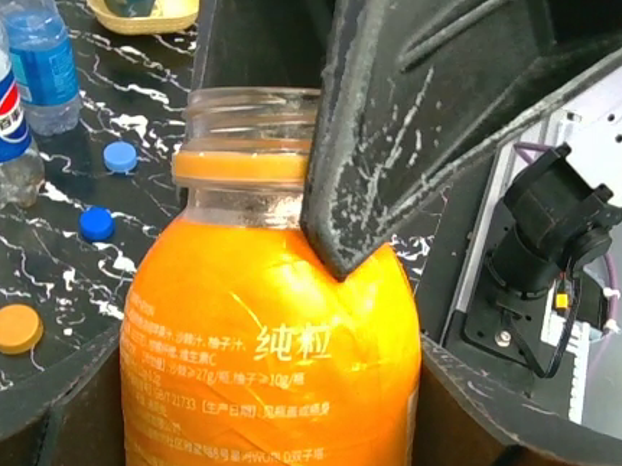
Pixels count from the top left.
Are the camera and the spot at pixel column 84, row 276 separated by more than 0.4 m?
yes
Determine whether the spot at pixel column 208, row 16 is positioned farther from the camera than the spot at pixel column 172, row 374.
yes
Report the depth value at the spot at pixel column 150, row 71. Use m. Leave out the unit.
0.676
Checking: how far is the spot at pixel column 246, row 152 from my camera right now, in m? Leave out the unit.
0.102
